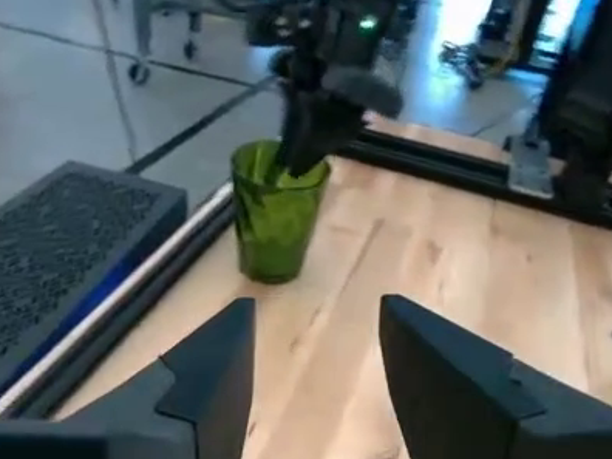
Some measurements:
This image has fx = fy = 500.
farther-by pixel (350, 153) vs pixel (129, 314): 0.3 metres
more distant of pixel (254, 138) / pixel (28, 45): Pixel (28, 45)
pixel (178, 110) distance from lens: 2.6 metres
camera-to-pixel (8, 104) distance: 2.4 metres
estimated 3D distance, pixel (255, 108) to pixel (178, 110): 0.4 metres
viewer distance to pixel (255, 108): 2.7 metres
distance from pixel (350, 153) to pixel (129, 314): 0.4 metres
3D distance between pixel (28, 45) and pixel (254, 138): 1.8 metres
